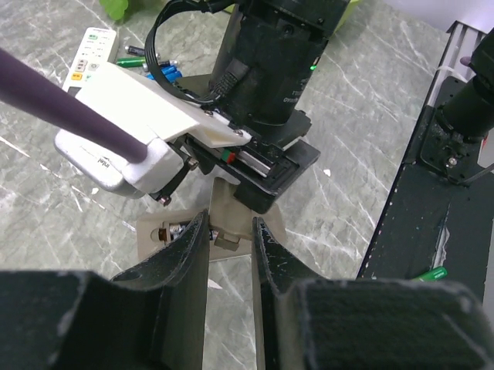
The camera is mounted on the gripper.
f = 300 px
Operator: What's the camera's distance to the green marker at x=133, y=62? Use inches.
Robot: 14.5 in
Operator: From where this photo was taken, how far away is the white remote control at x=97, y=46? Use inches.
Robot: 13.9 in
